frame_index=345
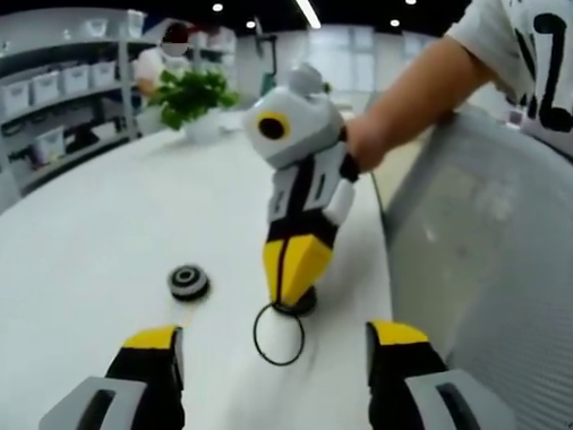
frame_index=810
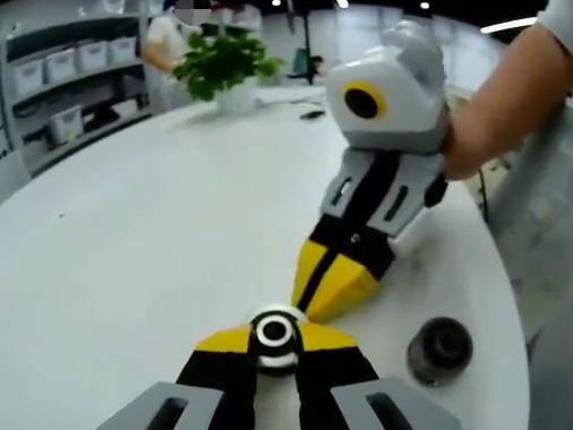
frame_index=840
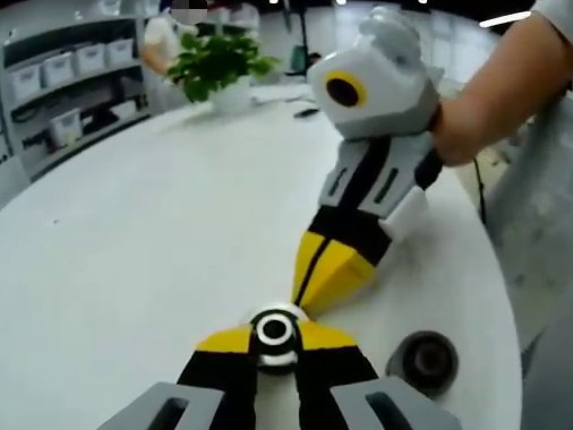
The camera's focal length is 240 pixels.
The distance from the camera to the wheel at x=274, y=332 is 0.12 m.
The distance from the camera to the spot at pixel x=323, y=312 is 0.15 m.
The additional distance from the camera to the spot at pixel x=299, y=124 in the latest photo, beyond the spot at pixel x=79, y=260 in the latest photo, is 0.35 m.
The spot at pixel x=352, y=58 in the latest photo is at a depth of 0.11 m.
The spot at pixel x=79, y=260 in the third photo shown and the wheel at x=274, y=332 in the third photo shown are 0.23 m apart.
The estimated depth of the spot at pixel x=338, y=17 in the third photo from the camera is 3.73 m.
